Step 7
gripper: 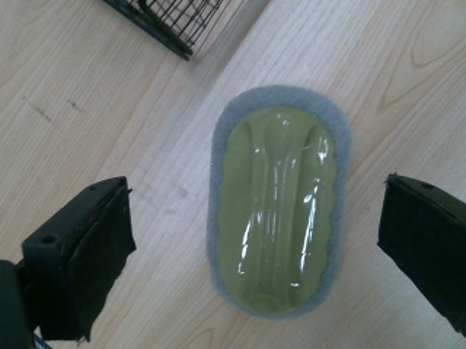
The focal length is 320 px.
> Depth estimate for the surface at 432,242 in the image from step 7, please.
about 0.080 metres
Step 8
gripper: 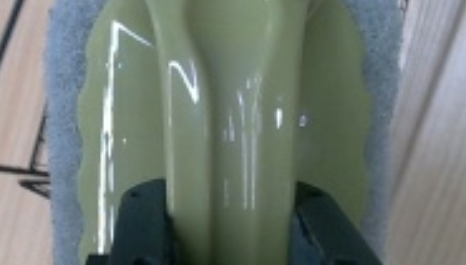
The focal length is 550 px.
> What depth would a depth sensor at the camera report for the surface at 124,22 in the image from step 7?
about 0.211 metres
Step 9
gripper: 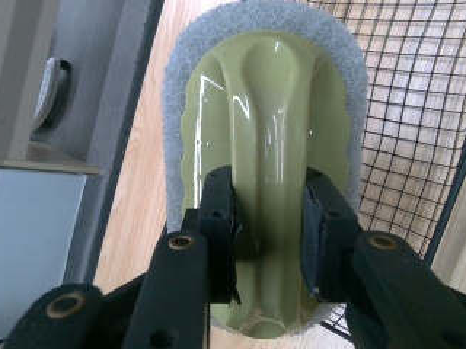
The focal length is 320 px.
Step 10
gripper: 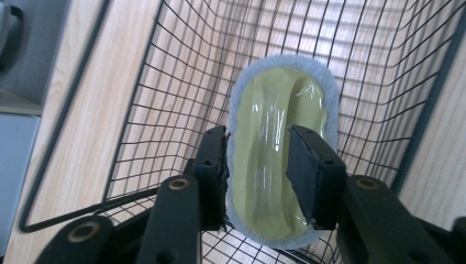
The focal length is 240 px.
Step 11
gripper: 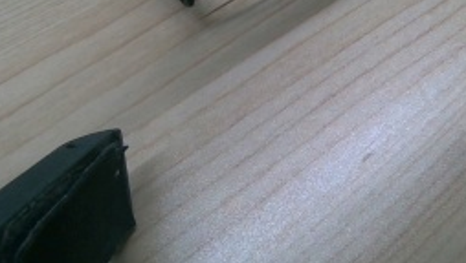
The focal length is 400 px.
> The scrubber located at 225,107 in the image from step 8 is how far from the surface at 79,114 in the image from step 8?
about 0.036 metres
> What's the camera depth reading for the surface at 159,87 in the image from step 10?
about 0.238 metres
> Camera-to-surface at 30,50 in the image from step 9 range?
about 1.169 metres
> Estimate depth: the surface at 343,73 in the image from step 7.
about 0.192 metres
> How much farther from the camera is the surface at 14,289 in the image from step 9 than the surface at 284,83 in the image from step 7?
1.067 metres
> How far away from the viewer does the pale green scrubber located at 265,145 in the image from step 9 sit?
about 0.089 metres
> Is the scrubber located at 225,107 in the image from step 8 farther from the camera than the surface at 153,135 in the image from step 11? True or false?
false
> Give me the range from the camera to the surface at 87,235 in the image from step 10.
about 0.054 metres
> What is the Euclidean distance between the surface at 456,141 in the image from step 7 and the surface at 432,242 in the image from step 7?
about 0.137 metres
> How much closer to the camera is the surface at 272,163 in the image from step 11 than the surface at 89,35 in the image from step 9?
1.556 metres
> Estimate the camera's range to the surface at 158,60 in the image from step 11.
about 0.121 metres
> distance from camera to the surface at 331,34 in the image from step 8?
about 0.102 metres
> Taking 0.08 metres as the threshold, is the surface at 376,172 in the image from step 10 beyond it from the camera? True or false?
true
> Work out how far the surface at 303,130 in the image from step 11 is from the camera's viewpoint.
about 0.106 metres
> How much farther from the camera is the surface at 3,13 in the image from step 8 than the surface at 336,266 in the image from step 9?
0.339 metres
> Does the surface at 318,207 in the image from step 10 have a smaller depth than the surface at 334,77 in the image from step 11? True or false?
true
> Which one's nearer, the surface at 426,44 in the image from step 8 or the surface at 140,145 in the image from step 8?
the surface at 140,145 in the image from step 8
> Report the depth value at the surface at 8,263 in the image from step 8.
about 0.385 metres
